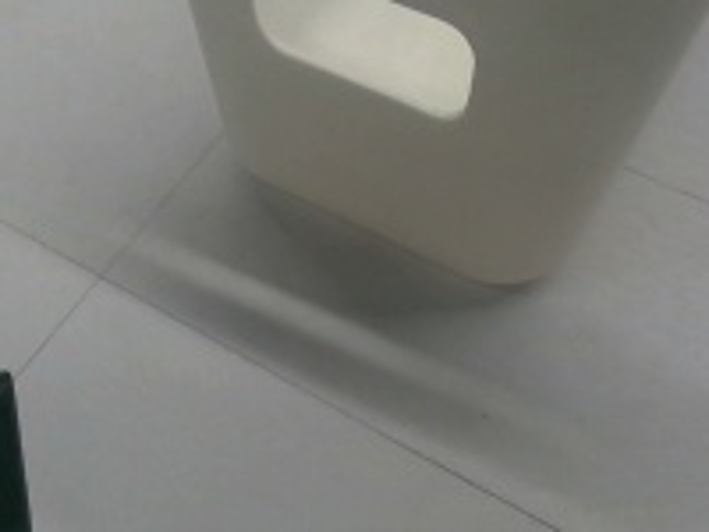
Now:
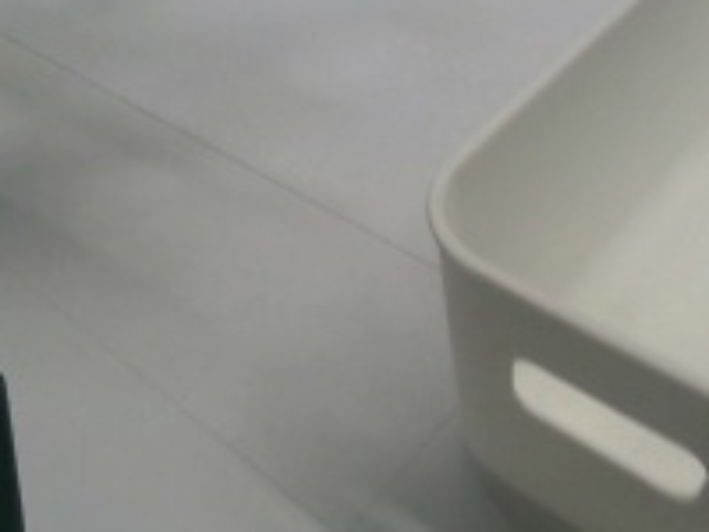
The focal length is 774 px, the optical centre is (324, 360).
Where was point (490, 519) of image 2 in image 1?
[269, 236]
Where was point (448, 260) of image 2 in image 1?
out of view
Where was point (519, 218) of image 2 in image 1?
out of view
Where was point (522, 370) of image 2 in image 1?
out of view
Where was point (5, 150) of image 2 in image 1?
out of view
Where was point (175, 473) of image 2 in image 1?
out of view
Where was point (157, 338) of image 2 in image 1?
out of view
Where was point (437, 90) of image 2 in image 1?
out of view
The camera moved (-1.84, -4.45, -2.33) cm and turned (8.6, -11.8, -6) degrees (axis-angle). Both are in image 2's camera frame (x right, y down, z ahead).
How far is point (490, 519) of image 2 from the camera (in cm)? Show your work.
Match in image 1: (269, 236)
Lens distortion: small
Without the rotation = (269, 236) rotated by (-8.6, 11.8, 6) degrees = (436, 356)
Disparity in y = 356 − 519 = -163 px
Pixels from centre = 356 − 360 = -4 px
Depth = (focal length × move down − pixels from centre × move ahead) / disparity = (774 × (-4.45) − (-4) × (-2.33)) / (-163) = (-3444.3 − 9.32) / (-163) = -3453.62 / (-163) = 21.2 cm
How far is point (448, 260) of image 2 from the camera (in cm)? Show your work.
Match in image 1: out of view, so can't triangulate
Depth by eye ≈ 14.7 cm
